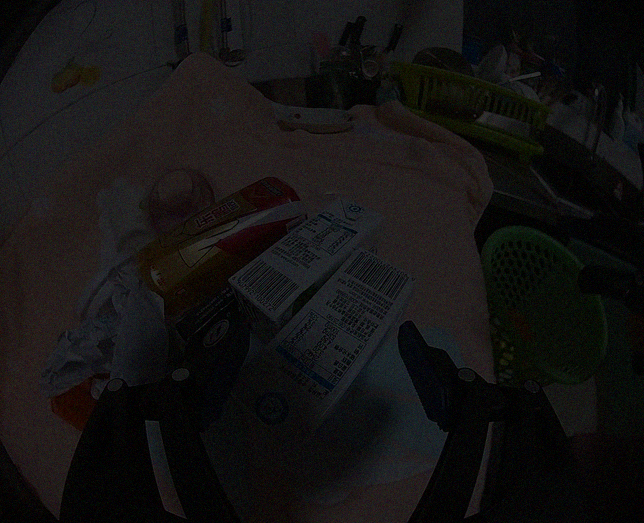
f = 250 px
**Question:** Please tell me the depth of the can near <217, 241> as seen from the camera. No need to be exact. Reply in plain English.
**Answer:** About 0.17 meters.

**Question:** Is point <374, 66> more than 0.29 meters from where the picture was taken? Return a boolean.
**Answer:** True

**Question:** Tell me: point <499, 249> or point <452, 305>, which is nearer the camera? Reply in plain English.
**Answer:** Point <452, 305>, by the look of it.

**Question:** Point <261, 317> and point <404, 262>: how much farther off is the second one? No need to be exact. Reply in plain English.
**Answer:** My estimate is 0.10 meters.

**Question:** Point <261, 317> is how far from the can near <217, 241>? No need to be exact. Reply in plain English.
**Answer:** Somewhere around 0.07 meters.

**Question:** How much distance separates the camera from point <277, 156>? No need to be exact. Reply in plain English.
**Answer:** 0.39 meters.

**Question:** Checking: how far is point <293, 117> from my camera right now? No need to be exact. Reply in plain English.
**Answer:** Depth: 0.53 meters.

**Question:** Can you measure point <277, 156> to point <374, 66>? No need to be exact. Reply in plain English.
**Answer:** I'd say 0.44 meters.

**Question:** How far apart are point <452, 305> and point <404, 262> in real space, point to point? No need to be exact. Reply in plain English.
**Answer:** ~0.06 meters

